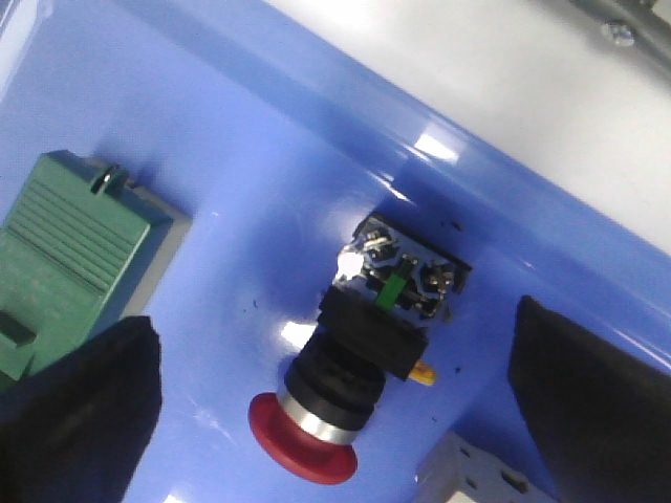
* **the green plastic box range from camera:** 6.8 inches.
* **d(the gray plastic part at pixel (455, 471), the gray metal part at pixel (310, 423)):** 1.8 inches.
